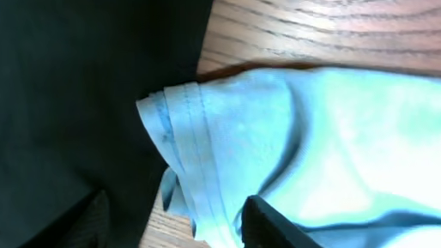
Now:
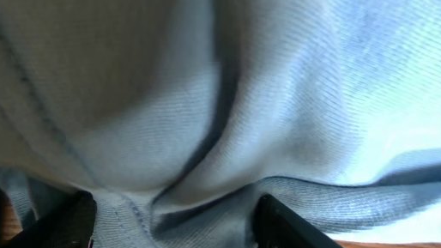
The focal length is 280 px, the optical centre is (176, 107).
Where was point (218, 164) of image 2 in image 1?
[278, 190]
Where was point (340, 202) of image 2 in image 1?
[355, 233]
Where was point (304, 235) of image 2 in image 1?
on the gripper
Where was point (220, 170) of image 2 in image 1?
[278, 194]
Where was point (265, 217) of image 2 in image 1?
on the gripper
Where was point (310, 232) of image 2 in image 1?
on the gripper
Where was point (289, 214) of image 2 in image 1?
on the gripper
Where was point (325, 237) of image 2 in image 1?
on the gripper
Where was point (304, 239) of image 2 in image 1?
on the gripper
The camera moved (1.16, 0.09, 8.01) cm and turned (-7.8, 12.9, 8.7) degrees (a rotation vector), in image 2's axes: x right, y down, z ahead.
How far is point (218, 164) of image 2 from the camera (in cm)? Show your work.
In image 1: (278, 190)
Lens distortion: small
Without the rotation = (278, 190) rotated by (7.8, -12.9, -8.7) degrees = (217, 136)
Parallax in y = 136 - 164 = -28 px
Pixels from centre = 136 - 107 = 29 px
Depth = (focal length * move down - pixels from centre * move ahead) / parallax = (280 * 0.09 - 29 * 8.01) / (-28) = (25.2 - 232.29) / (-28) = -207.09 / (-28) = 7.4 cm
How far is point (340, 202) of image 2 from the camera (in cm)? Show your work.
In image 1: (355, 233)
Lens distortion: small
Without the rotation = (355, 233) rotated by (7.8, -12.9, -8.7) degrees = (282, 159)
Parallax in x = 282 - 340 = -58 px
Pixels from centre = 282 - 176 = 106 px
Depth = (focal length * move right - pixels from centre * move ahead) / parallax = (280 * 1.16 - 106 * 8.01) / (-58) = (324.8 - 849.06) / (-58) = -524.26 / (-58) = 9.0 cm
